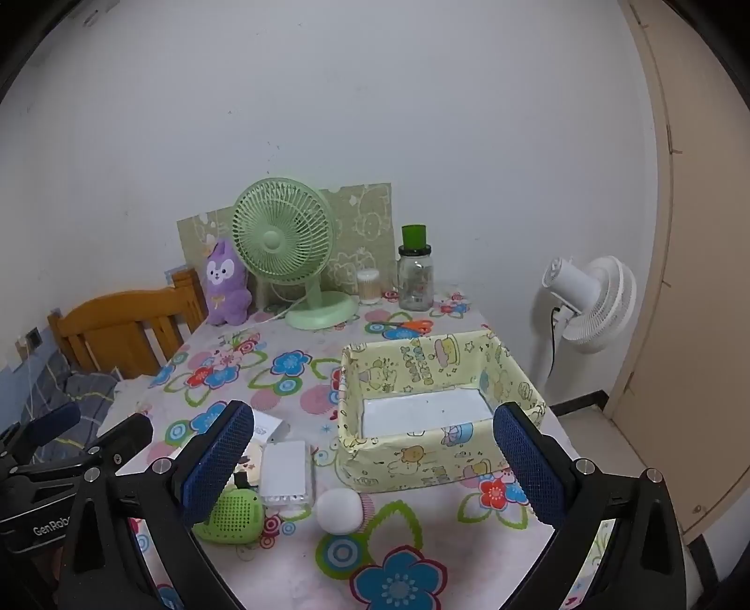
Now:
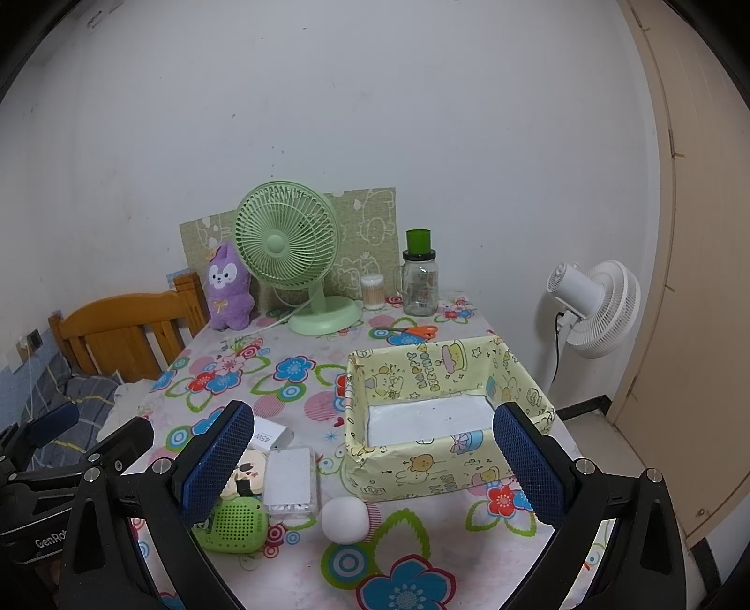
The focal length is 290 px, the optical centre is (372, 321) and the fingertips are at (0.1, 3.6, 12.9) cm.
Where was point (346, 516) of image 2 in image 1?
[340, 507]
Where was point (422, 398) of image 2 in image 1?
[415, 391]
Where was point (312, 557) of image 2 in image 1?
[307, 547]
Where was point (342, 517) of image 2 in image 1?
[336, 508]
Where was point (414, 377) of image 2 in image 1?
[407, 371]
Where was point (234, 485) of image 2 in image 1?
[231, 477]
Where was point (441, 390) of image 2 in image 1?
[434, 384]
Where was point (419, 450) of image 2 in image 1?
[410, 441]
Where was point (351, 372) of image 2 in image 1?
[345, 366]
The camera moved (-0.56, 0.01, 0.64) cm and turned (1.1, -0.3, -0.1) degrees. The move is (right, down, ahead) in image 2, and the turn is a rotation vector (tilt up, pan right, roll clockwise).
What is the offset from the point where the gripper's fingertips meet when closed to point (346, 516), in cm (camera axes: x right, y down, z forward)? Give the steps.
Match in image 1: (340, 507)
Lens distortion: too large to triangulate
Depth by eye ≈ 23.3 cm
Right of the camera ≈ -2.6 cm
Down from the camera ≈ 18.8 cm
Offset = (right, down, depth) - fingertips = (-2.6, 18.8, 23.3) - (0.1, 3.6, 12.9) = (-2.7, 15.2, 10.4) cm
Between the fingers? no
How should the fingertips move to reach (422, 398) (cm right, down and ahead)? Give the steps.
Match in image 1: (415, 391)
Lens distortion: small
Without the rotation = (415, 391) rotated by (-1.1, 0.3, 0.1) degrees = (417, 397)
Shift in x = 417 - 422 = -5 px, too small to triangulate
Depth by eye ≈ 37.3 cm
Right of the camera ≈ 6.6 cm
Down from the camera ≈ 10.2 cm
Offset = (right, down, depth) - fingertips = (6.6, 10.2, 37.3) - (0.1, 3.6, 12.9) = (6.5, 6.6, 24.4) cm
Between the fingers? no
